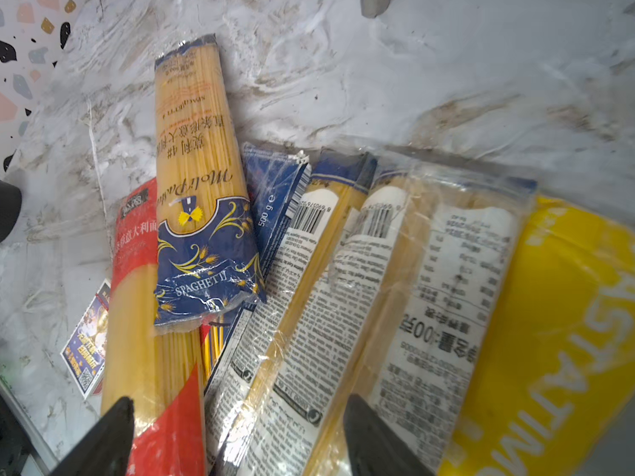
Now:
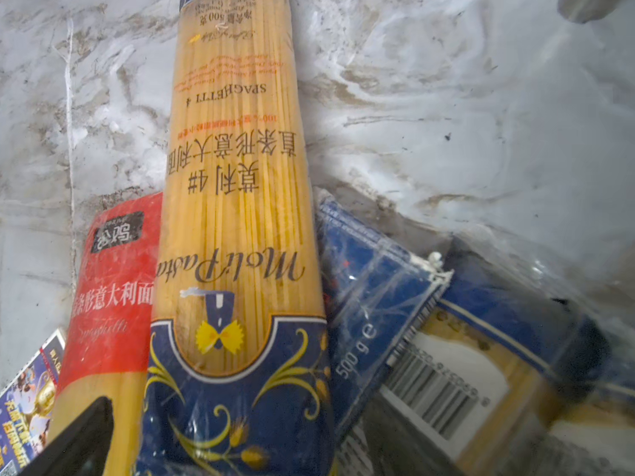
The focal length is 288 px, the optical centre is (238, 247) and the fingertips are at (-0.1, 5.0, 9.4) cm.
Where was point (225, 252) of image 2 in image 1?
[190, 178]
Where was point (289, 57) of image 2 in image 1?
[218, 79]
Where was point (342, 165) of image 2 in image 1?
[262, 131]
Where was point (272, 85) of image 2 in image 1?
[208, 95]
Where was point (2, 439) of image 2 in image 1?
[78, 358]
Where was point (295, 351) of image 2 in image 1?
[229, 211]
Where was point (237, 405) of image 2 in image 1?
[202, 241]
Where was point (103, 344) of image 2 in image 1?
[133, 255]
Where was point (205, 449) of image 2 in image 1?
[188, 264]
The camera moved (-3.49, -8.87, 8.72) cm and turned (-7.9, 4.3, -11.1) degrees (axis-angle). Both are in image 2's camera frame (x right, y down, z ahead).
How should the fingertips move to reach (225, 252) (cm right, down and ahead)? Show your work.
In image 1: (190, 178)
Lens distortion: small
Without the rotation = (190, 178) rotated by (7.9, -4.3, 11.1) degrees = (184, 122)
Disparity in y = 122 − 252 = -130 px
Pixels from centre = 122 − 247 = -125 px
Depth = (focal length × move down − pixels from centre × move ahead) ÷ disparity = (288 × (-8.87) − (-125) × 8.72) ÷ (-130) = (-2554.56 − (-1090)) ÷ (-130) = -1464.56 ÷ (-130) = 11.3 cm
Right of the camera = (x − centre x) × depth ÷ focal length = (225 − 238) × 11.3 ÷ 288 = -0.5 cm
Down from the camera = (y − centre y) × depth ÷ focal length = (252 − 247) × 11.3 ÷ 288 = 0.2 cm
From the fingertips = (right, down, depth) − fingertips = (-0.5, 0.2, 11.3) − (-0.1, 5.0, 9.4) = (-0.4, -4.8, 1.9) cm
Would the fingertips close on that exact spot? no
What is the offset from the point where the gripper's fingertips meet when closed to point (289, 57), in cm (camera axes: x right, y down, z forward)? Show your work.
In image 1: (218, 79)
Lens distortion: small, but non-square pixels can throw off triangulation
Depth ≈ 16.2 cm
Right of the camera ≈ 2.9 cm
Down from the camera ≈ -10.1 cm
From the fingertips = (right, down, depth) − fingertips = (2.9, -10.1, 16.2) − (-0.1, 5.0, 9.4) = (3.0, -15.1, 6.8) cm
Would the fingertips close on that exact spot? no
